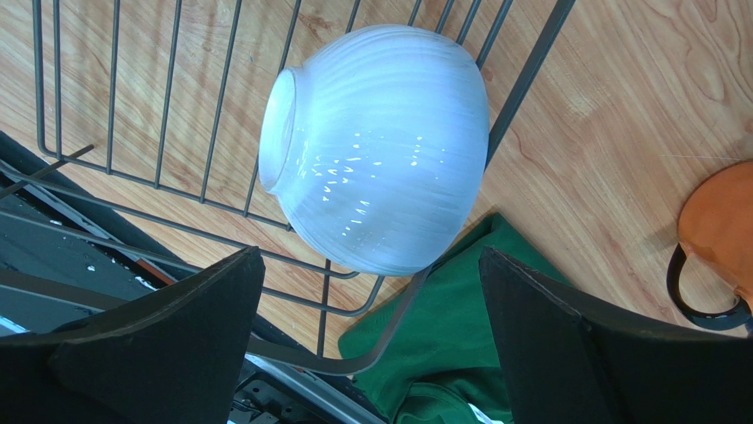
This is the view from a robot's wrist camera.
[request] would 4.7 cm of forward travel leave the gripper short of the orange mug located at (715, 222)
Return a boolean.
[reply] True
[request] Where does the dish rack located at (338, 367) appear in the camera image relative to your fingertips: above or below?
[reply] Below
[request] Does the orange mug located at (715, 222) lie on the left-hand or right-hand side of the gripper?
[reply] Right
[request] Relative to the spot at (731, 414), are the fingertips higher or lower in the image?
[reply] Higher
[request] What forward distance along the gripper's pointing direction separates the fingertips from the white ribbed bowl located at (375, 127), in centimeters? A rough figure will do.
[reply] 3 cm
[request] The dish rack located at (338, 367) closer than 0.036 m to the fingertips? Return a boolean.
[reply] False
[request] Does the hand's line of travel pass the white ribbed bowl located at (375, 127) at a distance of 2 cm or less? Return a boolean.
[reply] False
